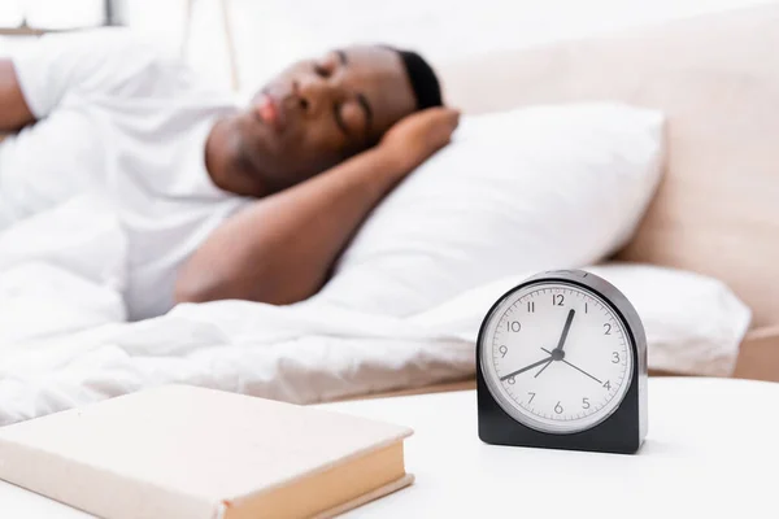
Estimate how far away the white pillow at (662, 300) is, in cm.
98.5
